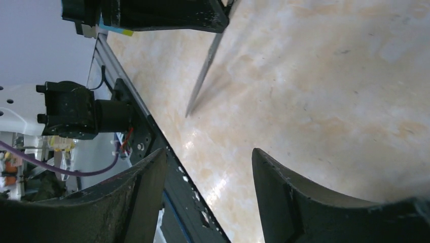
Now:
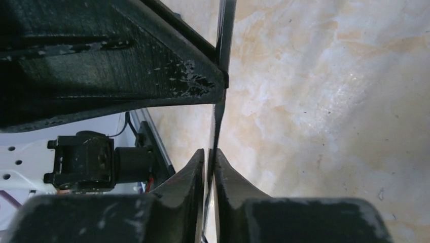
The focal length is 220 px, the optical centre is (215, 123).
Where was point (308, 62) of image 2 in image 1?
[267, 20]
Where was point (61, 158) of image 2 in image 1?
[48, 104]
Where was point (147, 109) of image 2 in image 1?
[121, 67]
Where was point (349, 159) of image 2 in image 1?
[289, 88]
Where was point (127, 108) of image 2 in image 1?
moved
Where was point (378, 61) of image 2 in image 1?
[310, 20]
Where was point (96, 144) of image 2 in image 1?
[83, 93]
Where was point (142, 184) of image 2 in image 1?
[120, 135]
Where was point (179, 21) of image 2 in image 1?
moved
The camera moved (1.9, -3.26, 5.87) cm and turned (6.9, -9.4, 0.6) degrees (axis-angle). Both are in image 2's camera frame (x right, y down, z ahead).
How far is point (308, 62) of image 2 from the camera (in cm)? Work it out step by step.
Match in image 1: (267, 20)
Lens distortion: small
With the camera's turn undone = (267, 20) rotated by (-6.9, 9.4, -0.6) degrees = (302, 46)
Parallax in y = 46 − 62 = -16 px
Pixels from centre = 46 − 123 = -77 px
Depth = (focal length × move down − pixels from centre × move ahead) / parallax = (220 × (-3.26) − (-77) × 5.87) / (-16) = (-717.2 − (-451.99)) / (-16) = -265.21 / (-16) = 16.6 cm
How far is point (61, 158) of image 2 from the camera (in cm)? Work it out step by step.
Match in image 1: (48, 104)
Lens distortion: small
With the camera's turn undone = (48, 104) rotated by (-6.9, 9.4, -0.6) degrees = (99, 133)
Parallax in x = 99 − 61 = 38 px
Pixels from centre = 99 − 215 = -116 px
Depth = (focal length × move right − pixels from centre × move ahead) / parallax = (220 × 1.9 − (-116) × 5.87) / 38 = (418 − (-680.92)) / 38 = 1098.92 / 38 = 28.9 cm
